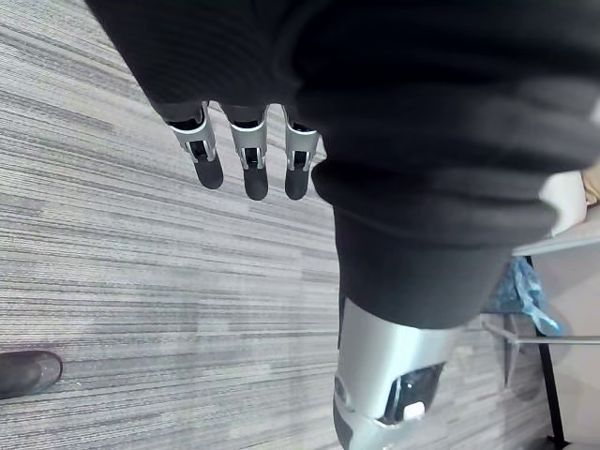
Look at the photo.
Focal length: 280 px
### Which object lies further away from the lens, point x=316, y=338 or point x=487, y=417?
Point x=487, y=417

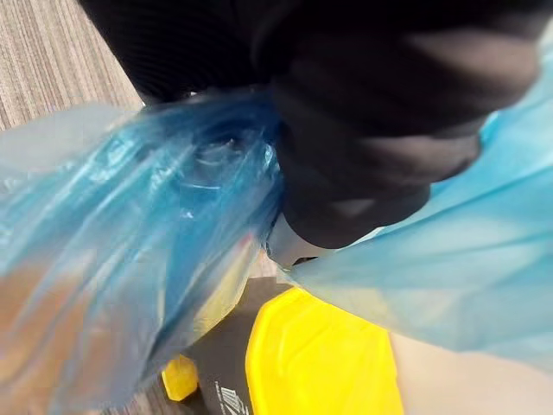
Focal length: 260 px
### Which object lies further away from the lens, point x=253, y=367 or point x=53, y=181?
Point x=253, y=367

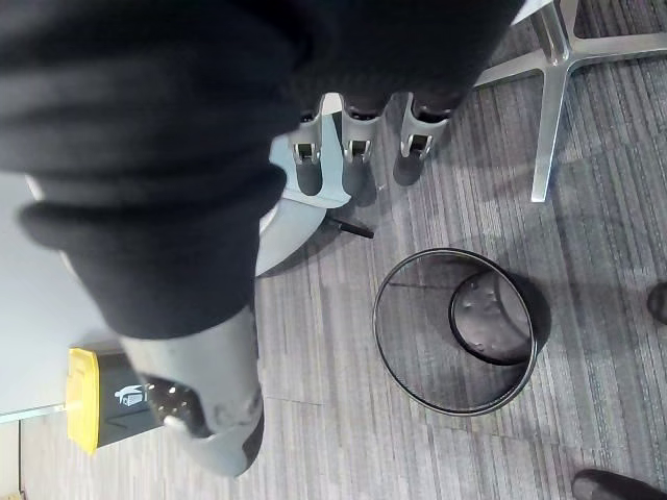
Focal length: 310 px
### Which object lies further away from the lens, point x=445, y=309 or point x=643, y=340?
Point x=445, y=309

